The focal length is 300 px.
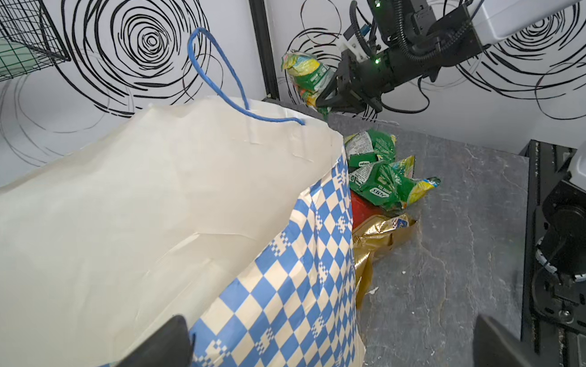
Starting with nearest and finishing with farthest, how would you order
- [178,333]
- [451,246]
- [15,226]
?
[178,333]
[15,226]
[451,246]

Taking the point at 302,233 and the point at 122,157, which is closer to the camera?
the point at 302,233

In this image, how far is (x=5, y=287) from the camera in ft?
1.021

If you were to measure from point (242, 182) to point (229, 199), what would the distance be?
3.8cm

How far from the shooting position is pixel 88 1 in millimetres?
552

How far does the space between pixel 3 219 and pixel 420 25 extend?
19.33 inches

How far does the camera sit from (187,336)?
102mm

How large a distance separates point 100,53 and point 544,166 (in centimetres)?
88.8

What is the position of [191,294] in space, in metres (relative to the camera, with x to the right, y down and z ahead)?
(-0.137, 0.142, 0.453)

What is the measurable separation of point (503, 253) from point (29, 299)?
58.7 cm

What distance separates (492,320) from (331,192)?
15.2 centimetres

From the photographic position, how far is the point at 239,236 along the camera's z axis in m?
0.462

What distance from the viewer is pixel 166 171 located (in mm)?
389

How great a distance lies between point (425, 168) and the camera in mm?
599

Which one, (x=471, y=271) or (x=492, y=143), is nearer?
(x=471, y=271)

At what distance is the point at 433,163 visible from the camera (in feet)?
1.992

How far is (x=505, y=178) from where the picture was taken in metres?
0.544

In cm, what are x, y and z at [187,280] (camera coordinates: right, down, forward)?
(-14.7, 12.9, 47.1)

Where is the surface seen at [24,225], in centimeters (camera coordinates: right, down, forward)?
(-24.6, 3.4, 31.9)

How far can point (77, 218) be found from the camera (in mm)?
354

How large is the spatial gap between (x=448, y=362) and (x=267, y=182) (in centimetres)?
29.9

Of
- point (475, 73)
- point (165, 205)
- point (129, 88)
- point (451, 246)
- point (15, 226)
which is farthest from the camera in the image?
point (129, 88)

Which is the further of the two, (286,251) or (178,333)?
(286,251)
